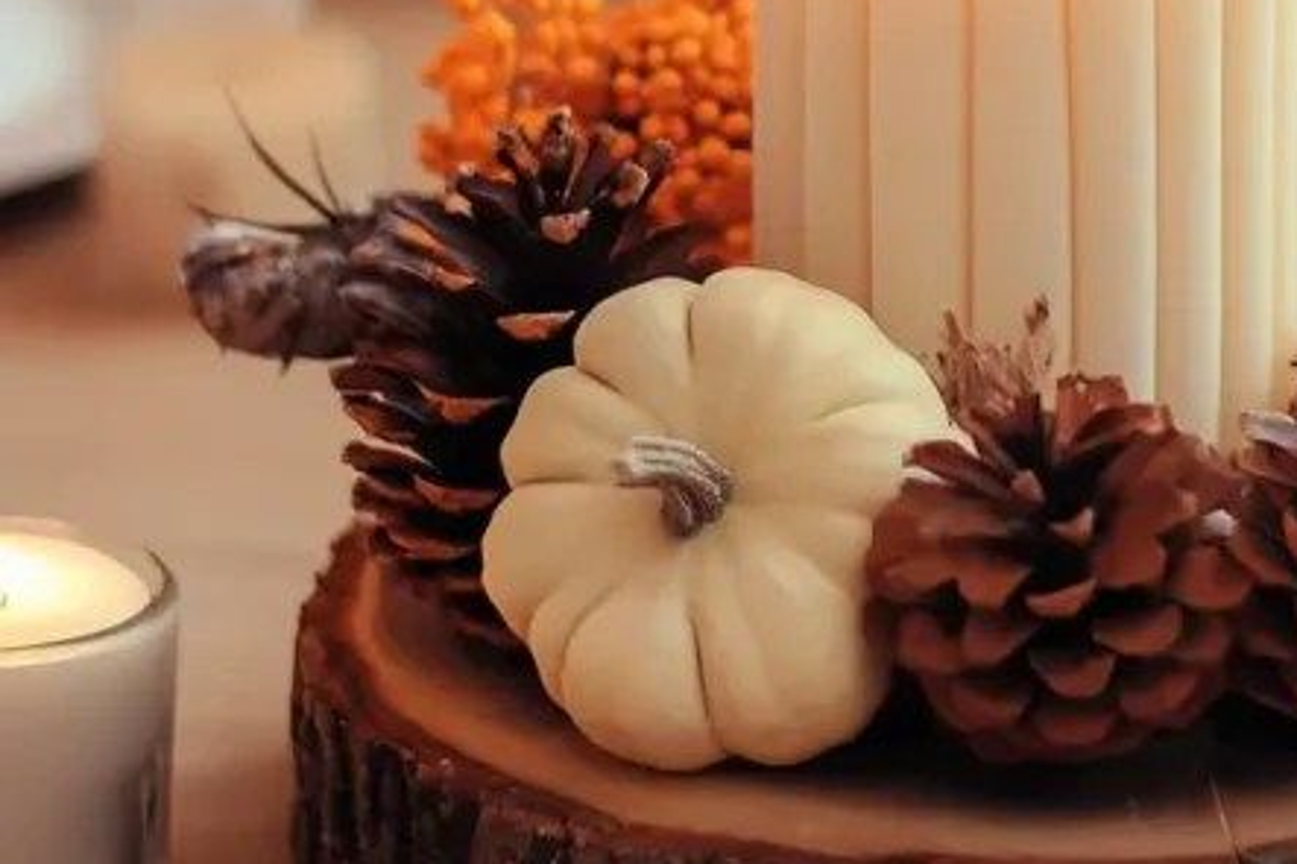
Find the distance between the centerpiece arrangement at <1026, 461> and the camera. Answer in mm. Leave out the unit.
1128

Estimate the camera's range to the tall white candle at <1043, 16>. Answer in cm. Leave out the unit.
115.3

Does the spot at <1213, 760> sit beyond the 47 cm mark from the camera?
yep

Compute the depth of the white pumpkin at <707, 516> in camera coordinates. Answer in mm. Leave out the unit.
1138

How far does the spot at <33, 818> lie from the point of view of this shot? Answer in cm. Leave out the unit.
116.6

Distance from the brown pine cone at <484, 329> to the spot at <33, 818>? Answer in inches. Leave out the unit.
4.2

